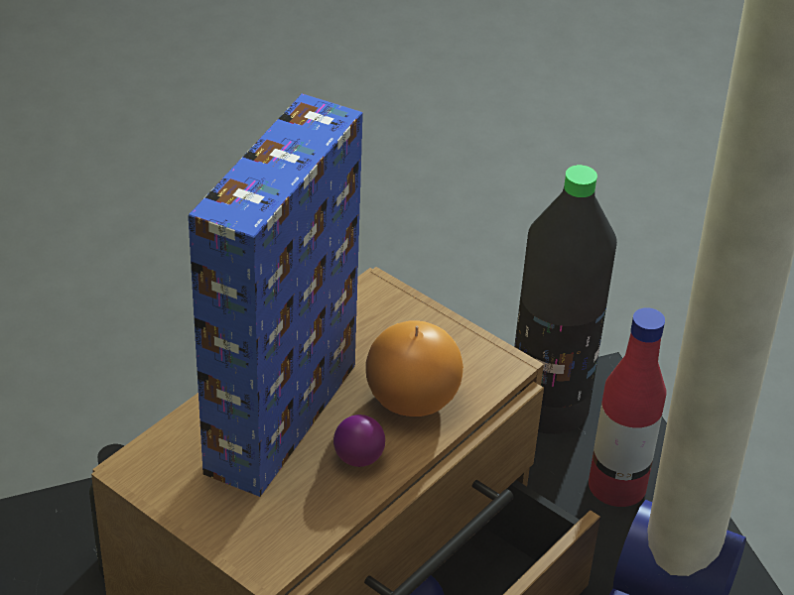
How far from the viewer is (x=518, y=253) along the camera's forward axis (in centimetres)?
319.9

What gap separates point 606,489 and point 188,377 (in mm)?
1381

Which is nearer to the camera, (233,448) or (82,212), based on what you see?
(233,448)

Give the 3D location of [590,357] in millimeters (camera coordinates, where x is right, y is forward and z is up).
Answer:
(198, 1680, -61)

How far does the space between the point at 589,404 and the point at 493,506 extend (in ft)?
1.152

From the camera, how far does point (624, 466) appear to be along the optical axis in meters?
1.625

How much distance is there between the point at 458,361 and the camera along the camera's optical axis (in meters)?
1.390

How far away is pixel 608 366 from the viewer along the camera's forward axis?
1.819m

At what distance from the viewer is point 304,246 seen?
49.41 inches

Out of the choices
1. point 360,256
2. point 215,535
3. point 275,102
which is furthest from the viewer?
point 275,102

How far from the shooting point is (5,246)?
3154 millimetres

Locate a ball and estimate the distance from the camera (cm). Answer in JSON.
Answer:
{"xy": [359, 440], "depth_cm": 134.3}

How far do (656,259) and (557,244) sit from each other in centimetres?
165.6

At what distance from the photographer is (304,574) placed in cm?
129.1

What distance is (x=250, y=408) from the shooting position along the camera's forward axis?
1.277 metres

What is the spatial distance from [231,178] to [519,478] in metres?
0.504

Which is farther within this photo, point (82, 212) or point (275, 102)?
point (275, 102)

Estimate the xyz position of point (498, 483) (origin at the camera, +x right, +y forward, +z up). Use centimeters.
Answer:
(9.2, 149.0, -16.9)
